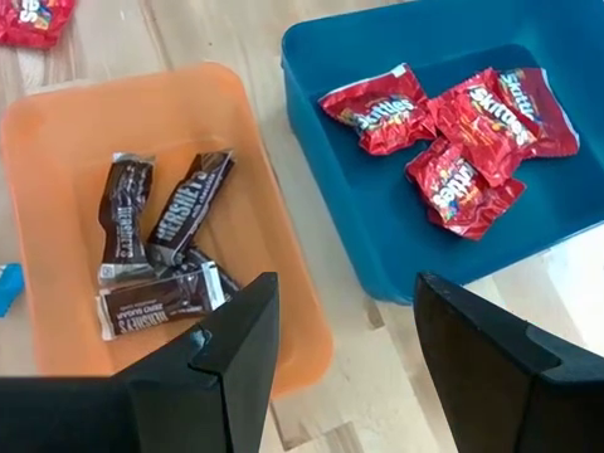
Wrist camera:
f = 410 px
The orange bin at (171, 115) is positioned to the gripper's left.
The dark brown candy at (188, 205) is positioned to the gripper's left.
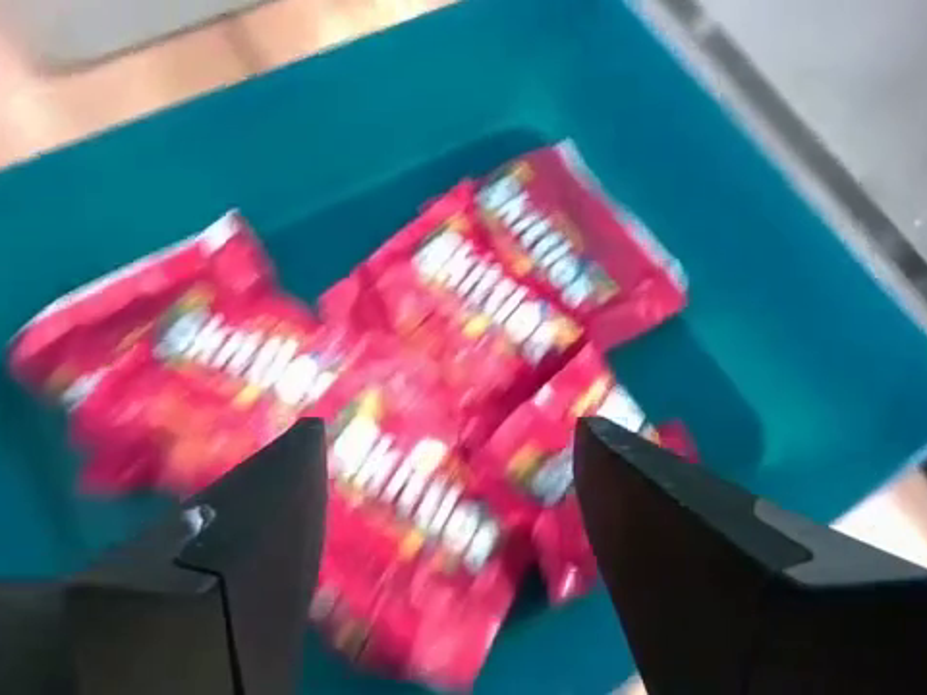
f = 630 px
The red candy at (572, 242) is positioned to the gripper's right.
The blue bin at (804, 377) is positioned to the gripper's right.
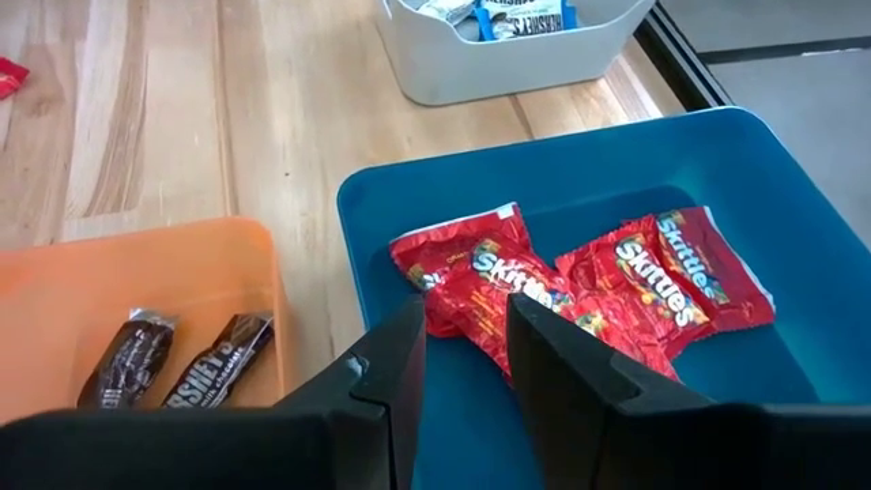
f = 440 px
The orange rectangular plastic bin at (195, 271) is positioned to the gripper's left.
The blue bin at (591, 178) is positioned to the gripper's right.
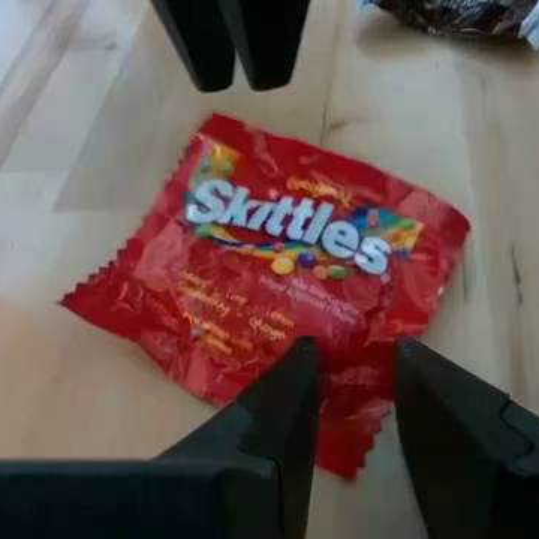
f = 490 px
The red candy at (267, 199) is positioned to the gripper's left.
